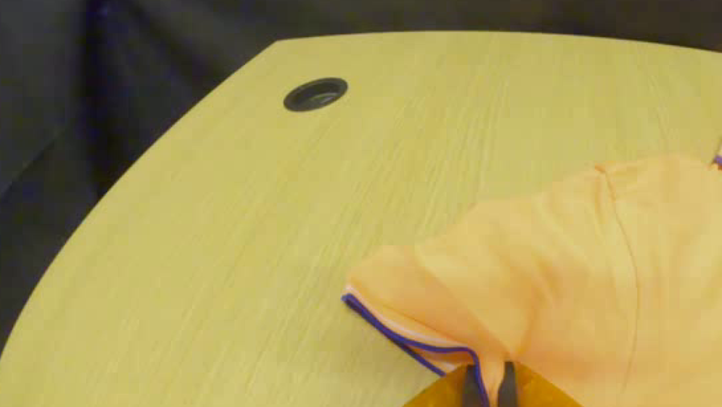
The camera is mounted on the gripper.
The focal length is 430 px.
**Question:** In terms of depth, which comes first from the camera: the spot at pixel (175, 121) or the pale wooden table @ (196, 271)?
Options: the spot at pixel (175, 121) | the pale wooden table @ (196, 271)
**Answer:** the pale wooden table @ (196, 271)

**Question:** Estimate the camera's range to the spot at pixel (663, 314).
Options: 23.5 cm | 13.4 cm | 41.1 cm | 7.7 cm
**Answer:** 13.4 cm

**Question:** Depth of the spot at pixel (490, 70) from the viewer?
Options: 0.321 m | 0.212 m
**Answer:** 0.321 m

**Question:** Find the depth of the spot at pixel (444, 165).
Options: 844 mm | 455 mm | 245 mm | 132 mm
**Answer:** 245 mm

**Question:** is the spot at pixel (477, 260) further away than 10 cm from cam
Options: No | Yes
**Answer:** Yes

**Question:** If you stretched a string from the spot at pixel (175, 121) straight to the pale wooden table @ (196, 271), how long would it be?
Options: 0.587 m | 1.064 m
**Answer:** 0.587 m

